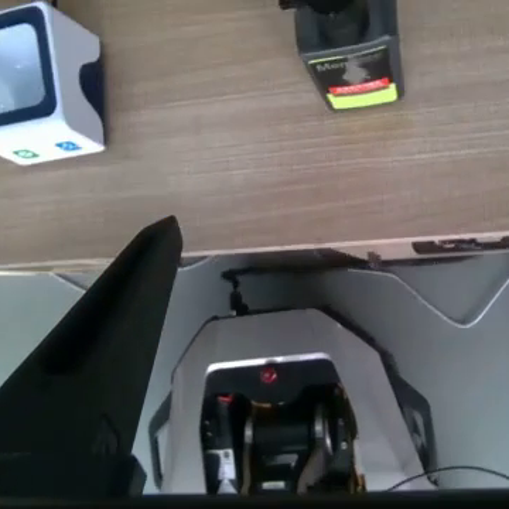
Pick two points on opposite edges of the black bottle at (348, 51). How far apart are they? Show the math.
Physical size ≈ 6.5 cm
Edge pixels: (300, 56), (399, 47)
Size in the image = √((399 - 300)² + (56 - 47)²) = 99 px
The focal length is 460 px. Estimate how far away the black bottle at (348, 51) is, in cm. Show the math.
Depth = focal length × physical size / size in the image = 460 × 6.5 / 99 = 30.2 cm
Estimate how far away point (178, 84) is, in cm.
41.9
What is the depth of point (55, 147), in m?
0.41
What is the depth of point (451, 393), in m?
1.01
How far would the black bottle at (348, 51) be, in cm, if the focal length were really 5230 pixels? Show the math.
Depth = focal length × physical size / size in the image = 5230 × 6.5 / 99 = 343.4 cm
